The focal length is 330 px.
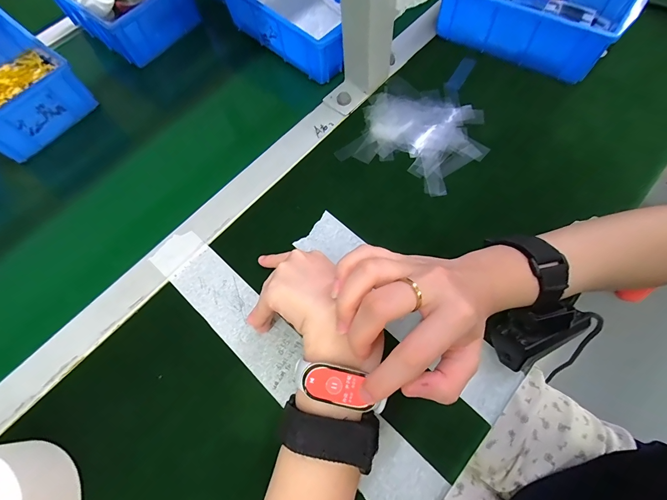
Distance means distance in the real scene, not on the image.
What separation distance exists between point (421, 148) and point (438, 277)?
22.7cm

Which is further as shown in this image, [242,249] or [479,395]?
[242,249]

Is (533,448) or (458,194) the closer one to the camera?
(458,194)

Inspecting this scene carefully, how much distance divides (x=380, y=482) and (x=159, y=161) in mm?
560

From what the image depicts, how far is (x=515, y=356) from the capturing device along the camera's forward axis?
0.252 meters

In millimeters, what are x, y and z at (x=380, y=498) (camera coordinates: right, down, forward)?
(36, 190, 252)

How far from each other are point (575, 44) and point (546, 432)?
468 mm

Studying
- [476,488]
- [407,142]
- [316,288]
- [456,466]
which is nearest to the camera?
[316,288]

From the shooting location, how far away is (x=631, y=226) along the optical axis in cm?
27.4

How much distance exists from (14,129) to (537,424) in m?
0.718

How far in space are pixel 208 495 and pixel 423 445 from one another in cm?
17.6

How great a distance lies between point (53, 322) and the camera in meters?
0.498

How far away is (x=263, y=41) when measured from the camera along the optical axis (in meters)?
0.446

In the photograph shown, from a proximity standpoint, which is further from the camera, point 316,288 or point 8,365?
point 8,365

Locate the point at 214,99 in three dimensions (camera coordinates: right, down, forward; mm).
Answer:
(-192, -242, 530)

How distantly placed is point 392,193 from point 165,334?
0.887 ft

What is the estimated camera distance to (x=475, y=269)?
0.765 feet

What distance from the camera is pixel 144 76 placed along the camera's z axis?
0.495 meters

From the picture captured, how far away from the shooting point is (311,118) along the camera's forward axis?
40.0 centimetres

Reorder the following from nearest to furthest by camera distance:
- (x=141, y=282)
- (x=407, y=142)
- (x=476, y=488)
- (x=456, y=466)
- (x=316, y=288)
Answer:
1. (x=316, y=288)
2. (x=456, y=466)
3. (x=141, y=282)
4. (x=407, y=142)
5. (x=476, y=488)

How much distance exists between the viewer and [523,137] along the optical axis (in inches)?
15.39

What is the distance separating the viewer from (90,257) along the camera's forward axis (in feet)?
1.770

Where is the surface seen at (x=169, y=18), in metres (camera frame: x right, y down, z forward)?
(-0.224, -0.318, 0.451)
